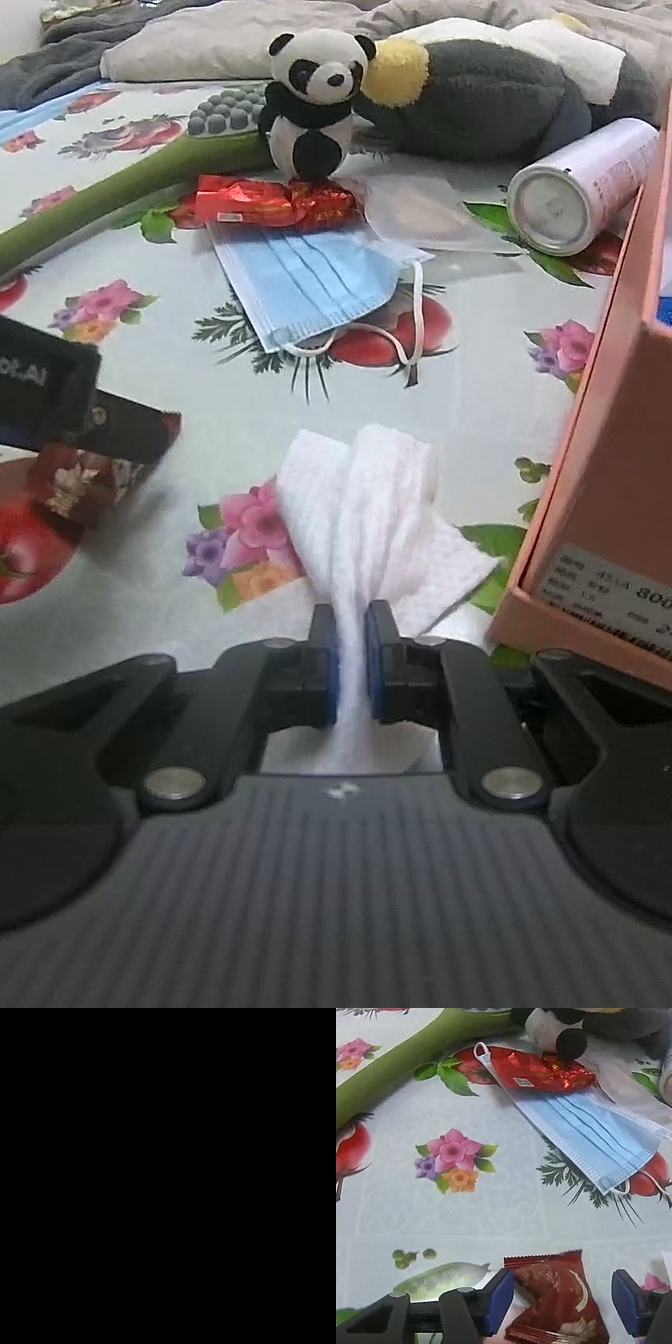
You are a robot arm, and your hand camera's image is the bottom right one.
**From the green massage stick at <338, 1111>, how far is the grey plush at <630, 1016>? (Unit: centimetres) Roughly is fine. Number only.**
30

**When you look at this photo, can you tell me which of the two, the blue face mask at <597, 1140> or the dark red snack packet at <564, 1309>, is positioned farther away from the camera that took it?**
blue face mask

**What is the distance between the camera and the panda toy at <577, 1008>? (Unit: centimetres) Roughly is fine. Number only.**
25

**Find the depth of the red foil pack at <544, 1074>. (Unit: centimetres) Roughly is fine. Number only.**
28

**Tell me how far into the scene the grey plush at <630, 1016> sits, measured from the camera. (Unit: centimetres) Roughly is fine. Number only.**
29

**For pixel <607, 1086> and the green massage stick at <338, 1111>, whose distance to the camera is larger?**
pixel <607, 1086>

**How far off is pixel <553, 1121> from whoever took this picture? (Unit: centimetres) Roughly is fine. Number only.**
26

